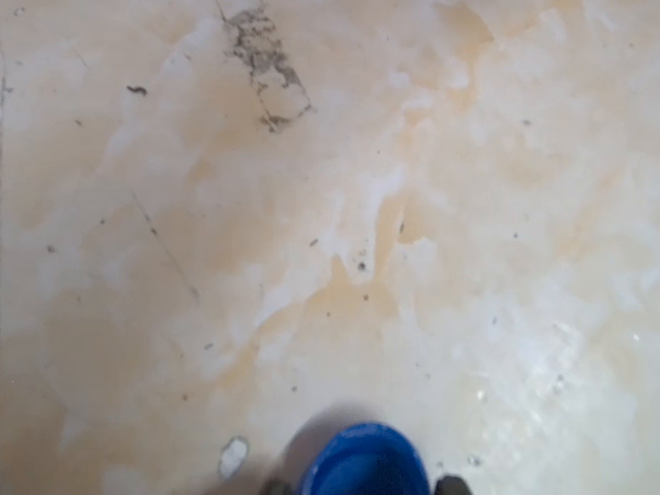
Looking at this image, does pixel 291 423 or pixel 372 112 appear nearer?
pixel 291 423

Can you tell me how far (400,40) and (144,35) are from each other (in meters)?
0.07

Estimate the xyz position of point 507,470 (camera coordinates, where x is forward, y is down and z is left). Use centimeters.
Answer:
(10.5, 4.6, -4.0)

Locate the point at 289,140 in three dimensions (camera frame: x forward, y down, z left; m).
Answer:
(0.123, -0.026, 0.010)

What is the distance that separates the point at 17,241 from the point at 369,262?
7.9cm

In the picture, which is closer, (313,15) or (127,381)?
(127,381)

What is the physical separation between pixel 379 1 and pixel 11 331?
121mm

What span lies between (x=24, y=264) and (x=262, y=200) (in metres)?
0.05

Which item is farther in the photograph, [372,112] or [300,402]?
[372,112]

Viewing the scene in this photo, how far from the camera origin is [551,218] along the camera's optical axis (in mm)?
122

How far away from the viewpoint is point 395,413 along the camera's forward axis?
0.11 meters

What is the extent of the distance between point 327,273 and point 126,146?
57 mm

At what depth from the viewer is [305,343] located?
0.11 meters

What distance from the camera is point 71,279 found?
0.11 meters

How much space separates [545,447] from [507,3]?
0.384ft

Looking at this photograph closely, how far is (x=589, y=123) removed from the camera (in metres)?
0.13

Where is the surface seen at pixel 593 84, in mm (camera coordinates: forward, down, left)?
(135, -45, -78)

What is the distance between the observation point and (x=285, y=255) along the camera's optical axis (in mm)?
114

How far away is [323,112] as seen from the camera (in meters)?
0.13

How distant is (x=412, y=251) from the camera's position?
11.7 cm

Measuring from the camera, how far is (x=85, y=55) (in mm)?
125
